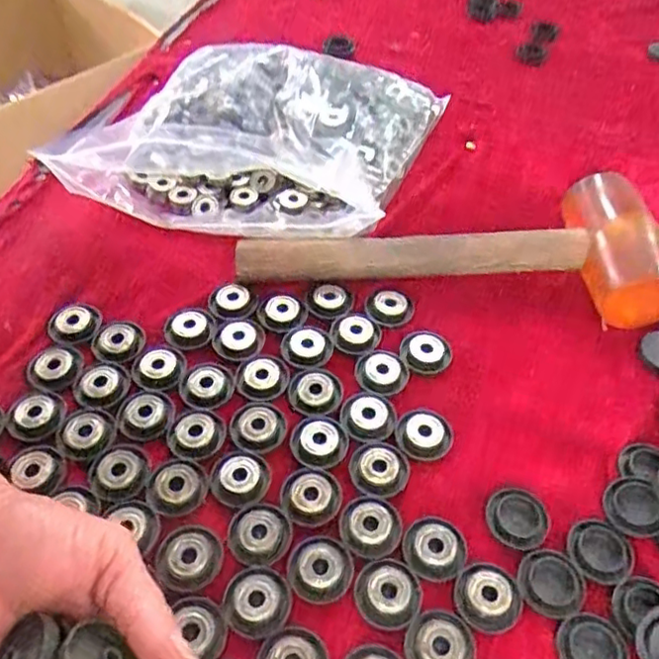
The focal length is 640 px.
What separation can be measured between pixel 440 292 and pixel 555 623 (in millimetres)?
212

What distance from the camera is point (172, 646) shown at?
0.228m

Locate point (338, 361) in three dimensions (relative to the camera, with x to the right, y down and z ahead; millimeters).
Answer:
(6, 21, 407)

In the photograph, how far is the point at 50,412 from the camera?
0.378 meters

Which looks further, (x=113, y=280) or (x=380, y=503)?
(x=113, y=280)

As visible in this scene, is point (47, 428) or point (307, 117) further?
point (307, 117)

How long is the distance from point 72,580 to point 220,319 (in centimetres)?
21.4

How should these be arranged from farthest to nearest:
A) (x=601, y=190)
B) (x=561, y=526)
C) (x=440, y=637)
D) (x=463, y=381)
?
(x=601, y=190)
(x=463, y=381)
(x=561, y=526)
(x=440, y=637)

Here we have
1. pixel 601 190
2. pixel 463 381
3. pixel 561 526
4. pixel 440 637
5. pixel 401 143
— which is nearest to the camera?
pixel 440 637

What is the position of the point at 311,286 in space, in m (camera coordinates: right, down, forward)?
(-0.013, -0.030, 0.446)

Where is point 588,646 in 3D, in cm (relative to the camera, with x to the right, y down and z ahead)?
(12.4, 15.2, 30.5)

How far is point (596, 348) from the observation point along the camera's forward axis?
1.389 feet

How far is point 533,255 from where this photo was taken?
1.464 feet

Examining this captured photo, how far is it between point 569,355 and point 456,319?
7.7 centimetres

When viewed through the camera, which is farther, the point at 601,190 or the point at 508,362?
the point at 601,190

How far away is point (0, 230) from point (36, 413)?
0.172 metres

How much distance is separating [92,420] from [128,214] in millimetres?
158

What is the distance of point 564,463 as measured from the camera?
0.372m

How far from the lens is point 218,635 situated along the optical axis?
304 millimetres

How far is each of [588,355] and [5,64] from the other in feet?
5.614

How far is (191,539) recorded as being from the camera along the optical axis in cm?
32.9

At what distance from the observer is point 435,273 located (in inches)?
17.18

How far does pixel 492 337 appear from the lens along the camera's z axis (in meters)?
0.420
